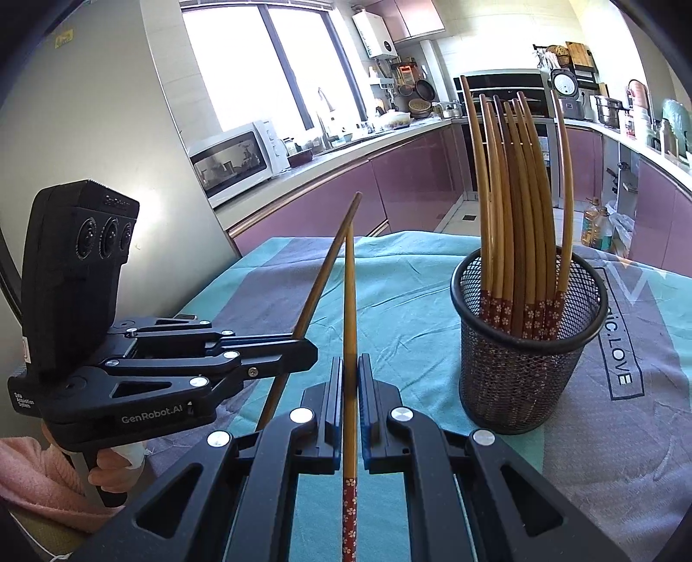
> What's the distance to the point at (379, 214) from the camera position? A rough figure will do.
Approximately 46 inches.
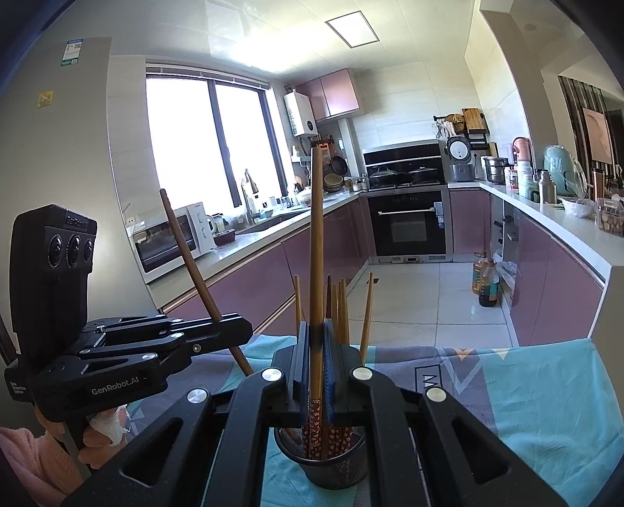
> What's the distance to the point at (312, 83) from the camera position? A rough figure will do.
Approximately 87 inches.
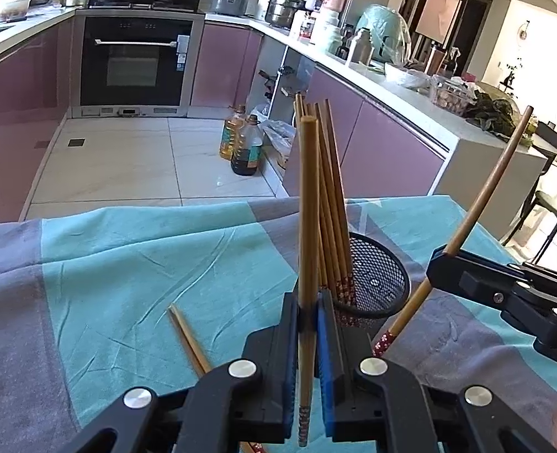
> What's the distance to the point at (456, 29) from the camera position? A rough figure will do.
Approximately 128 inches.
